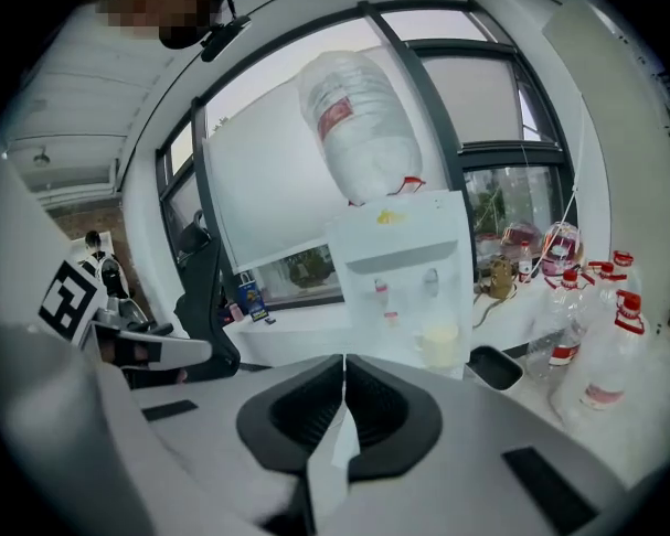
Measure how far the spot at pixel (x=254, y=214) and the spot at pixel (x=321, y=266) are from each other.
[A] 40.8 centimeters
[B] 63.5 centimeters
-> B
So how far away from us is the spot at pixel (x=300, y=221) in this picture?
[A] 31.6 centimeters
[B] 57.8 centimeters
[C] 105.6 centimeters
-> C
The spot at pixel (x=254, y=214) is how far from the camera?
[A] 201.9 centimeters
[B] 114.2 centimeters
-> B
Range to the spot at pixel (x=318, y=245)?
[A] 229.2 centimeters
[B] 156.8 centimeters
[C] 335.1 centimeters
[D] 107.2 centimeters
-> D
How far is the spot at pixel (x=495, y=212) from where the picture was taken?
[A] 42.6 centimeters
[B] 79.8 centimeters
[C] 149.6 centimeters
[D] 280.3 centimeters
-> B
Tell me how far into the scene the spot at pixel (x=321, y=266) sits, measured from the camera.
[A] 985.3 centimeters
[B] 479.3 centimeters
[C] 113.4 centimeters
[D] 233.2 centimeters
-> C
